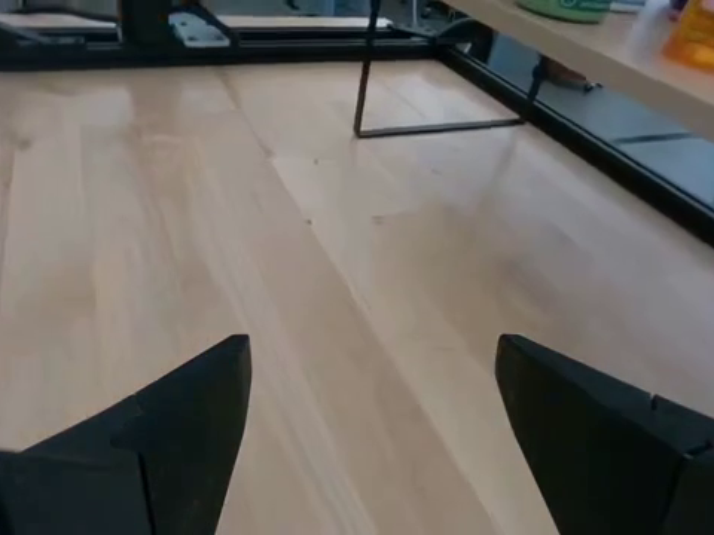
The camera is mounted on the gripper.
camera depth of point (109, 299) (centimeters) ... 25.6
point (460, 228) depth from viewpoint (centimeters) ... 36.0
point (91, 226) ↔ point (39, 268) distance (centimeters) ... 4.4
